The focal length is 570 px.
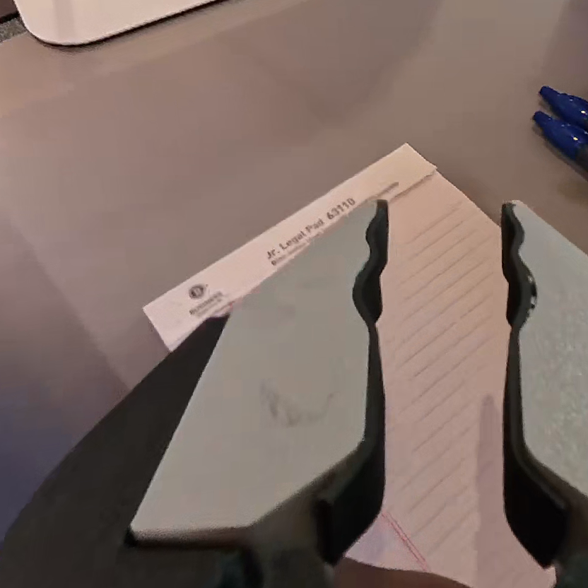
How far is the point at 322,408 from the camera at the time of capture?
80mm

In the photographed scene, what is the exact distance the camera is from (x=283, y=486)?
72 mm

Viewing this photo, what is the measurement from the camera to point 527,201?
0.740 feet

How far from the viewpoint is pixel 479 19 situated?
28.5cm

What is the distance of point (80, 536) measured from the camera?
2.87 inches
